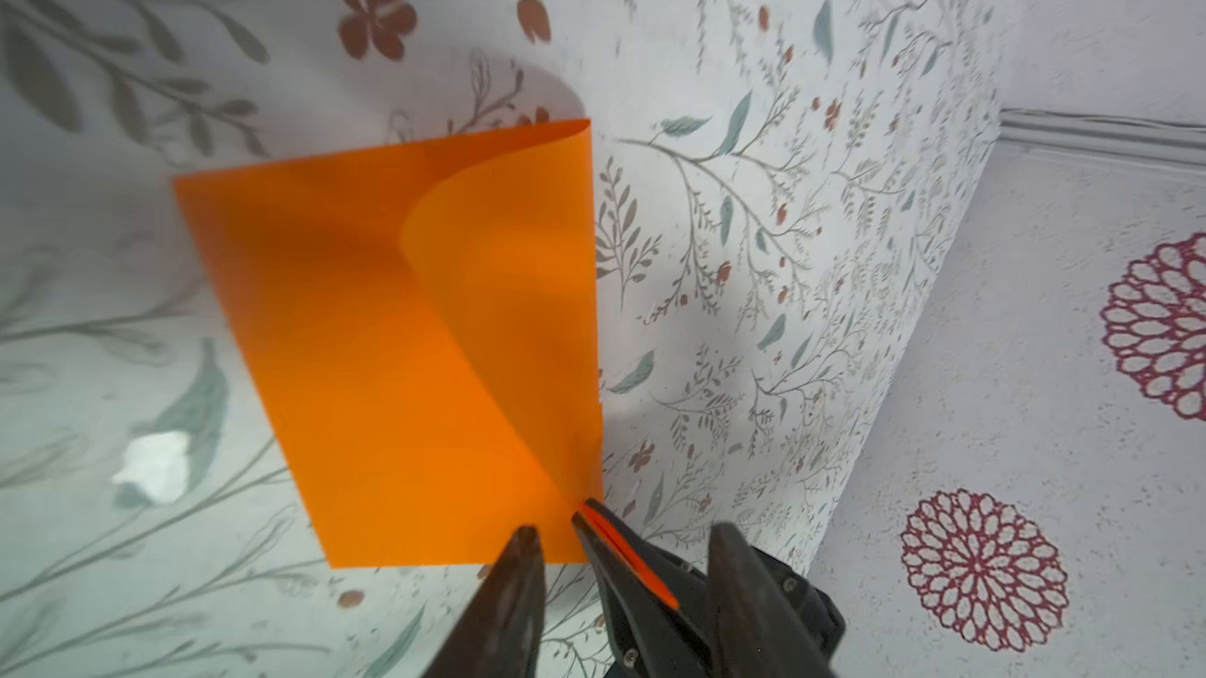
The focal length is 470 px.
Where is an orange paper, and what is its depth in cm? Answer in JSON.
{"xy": [402, 264], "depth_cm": 11.7}
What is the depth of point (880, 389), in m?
0.623
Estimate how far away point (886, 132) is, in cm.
33.1
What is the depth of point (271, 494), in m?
0.114
